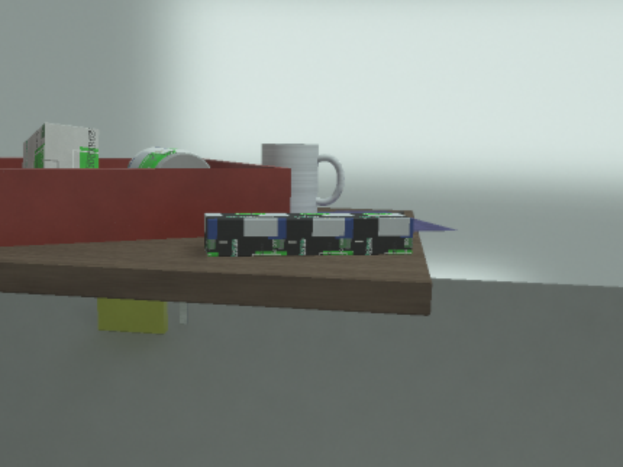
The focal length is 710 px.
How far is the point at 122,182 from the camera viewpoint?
0.733 metres

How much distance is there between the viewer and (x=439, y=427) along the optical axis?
8.560 ft

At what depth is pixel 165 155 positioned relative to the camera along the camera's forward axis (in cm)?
87.1

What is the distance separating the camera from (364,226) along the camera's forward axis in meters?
0.688

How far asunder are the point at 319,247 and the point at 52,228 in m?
0.267

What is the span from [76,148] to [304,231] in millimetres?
328

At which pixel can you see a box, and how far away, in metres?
(307, 234), 0.677 metres

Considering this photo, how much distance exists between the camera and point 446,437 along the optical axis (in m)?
2.521

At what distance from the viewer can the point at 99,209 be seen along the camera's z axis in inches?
28.54

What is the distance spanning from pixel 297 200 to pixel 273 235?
11.04 inches

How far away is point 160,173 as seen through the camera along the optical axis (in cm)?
75.1

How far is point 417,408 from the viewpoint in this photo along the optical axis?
2787mm

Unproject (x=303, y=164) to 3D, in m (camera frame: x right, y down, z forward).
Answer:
(-0.011, -0.090, 0.942)

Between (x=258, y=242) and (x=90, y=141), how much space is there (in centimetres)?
30.1

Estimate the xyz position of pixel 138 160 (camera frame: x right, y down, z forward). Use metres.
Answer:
(-0.226, -0.096, 0.929)
